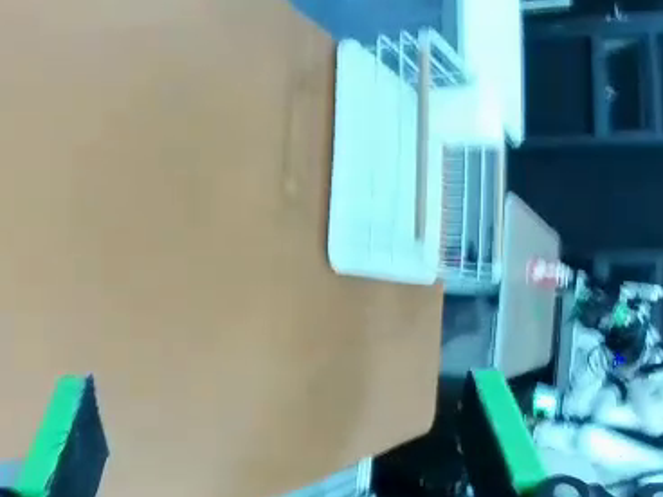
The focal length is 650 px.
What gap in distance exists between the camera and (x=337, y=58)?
2.818 ft

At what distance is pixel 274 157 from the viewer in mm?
733

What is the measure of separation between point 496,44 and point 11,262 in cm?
129.3

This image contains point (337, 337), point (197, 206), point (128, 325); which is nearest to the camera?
point (128, 325)

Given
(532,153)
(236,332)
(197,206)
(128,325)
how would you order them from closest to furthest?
(128,325)
(197,206)
(236,332)
(532,153)

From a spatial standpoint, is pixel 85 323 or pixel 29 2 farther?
pixel 85 323

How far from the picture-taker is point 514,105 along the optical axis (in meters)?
1.604

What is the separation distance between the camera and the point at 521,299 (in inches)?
70.95

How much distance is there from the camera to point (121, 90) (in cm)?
51.5

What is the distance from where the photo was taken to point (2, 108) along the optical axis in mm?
410

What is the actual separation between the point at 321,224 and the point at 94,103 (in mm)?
400

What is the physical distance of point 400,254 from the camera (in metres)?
1.071

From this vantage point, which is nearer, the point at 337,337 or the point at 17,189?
the point at 17,189

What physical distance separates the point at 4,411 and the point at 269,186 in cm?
39.5

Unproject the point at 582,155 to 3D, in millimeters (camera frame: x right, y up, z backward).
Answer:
(1529, 540, -3738)

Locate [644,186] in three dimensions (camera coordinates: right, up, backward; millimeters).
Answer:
(1854, 341, -3557)

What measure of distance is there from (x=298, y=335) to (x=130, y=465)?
303 mm

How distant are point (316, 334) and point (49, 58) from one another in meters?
0.499

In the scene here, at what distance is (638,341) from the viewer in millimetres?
1145

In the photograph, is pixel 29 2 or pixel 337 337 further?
pixel 337 337

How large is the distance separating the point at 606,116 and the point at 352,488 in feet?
10.852

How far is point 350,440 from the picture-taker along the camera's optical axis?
93.8 cm

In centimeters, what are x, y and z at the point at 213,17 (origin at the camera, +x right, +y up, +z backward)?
(-11.7, 23.3, -62.2)
